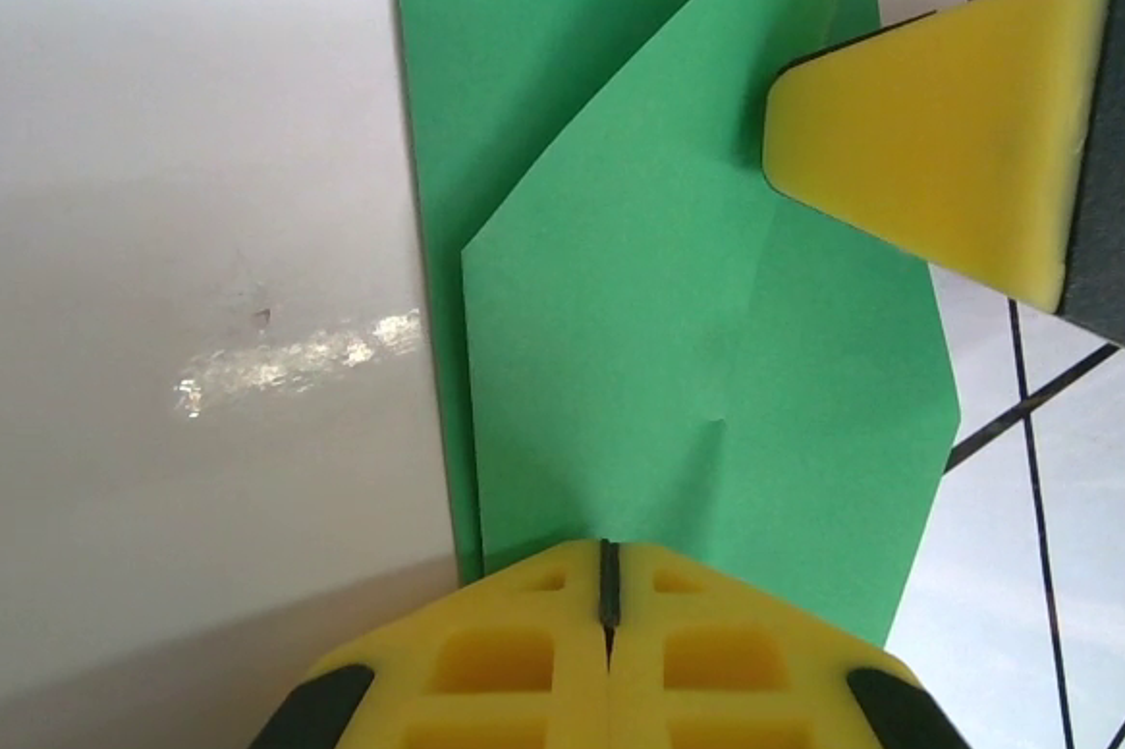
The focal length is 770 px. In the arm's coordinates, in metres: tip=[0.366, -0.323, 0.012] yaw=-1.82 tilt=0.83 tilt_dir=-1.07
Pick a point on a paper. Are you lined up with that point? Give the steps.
Paper: at (711, 371)
Where the gripper would land, going straight down: (588, 573)
Error right in the picture ≈ 0.019 m
Error up in the picture ≈ 0.026 m
Picture right, in the arm's axes = (cos(yaw), sin(yaw)) = (cos(-1.82), sin(-1.82)) = (-0.247, -0.969)
Picture up, in the arm's axes = (-sin(yaw), cos(yaw)) = (0.969, -0.247)
Move = error right × picture right + error up × picture up = 0.019 × (-0.247, -0.969) + 0.026 × (0.969, -0.247) = (0.021, -0.025) m
New position = tip + move = (0.366, -0.323) + (0.021, -0.025) = (0.387, -0.348) m
Length of the move = √(0.021² + (-0.025)²) = 0.033 m
Lined up (within 0.02 m)? 0.033 ≥ 0.02, so no
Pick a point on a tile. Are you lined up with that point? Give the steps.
Tile: at (1106, 435)
Where the gripper would land, going straight down: (588, 573)
Error right in the picture ≈ 0.173 m
Error up in the picture ≈ 0.007 m
Picture right, in the arm's axes = (cos(yaw), sin(yaw)) = (cos(-1.82), sin(-1.82)) = (-0.247, -0.969)
Picture up, in the arm's axes = (-sin(yaw), cos(yaw)) = (0.969, -0.247)
Move = error right × picture right + error up × picture up = 0.173 × (-0.247, -0.969) + 0.007 × (0.969, -0.247) = (-0.036, -0.169) m
New position = tip + move = (0.366, -0.323) + (-0.036, -0.169) = (0.330, -0.492) m
Length of the move = √((-0.036)² + (-0.169)²) = 0.173 m
Lined up (within 0.02 m)? 0.173 ≥ 0.02, so no
